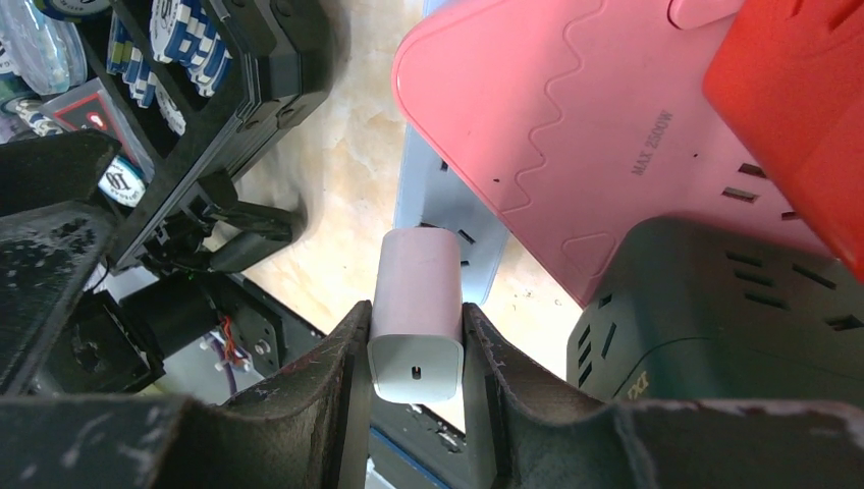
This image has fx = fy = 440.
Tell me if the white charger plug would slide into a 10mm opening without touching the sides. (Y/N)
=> N.
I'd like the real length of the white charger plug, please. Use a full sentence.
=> The real-world length of the white charger plug comes to approximately 54mm.
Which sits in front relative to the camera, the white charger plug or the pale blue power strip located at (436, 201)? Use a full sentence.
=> Weighing the white charger plug against the pale blue power strip located at (436, 201) for camera distance, the nearer is the white charger plug.
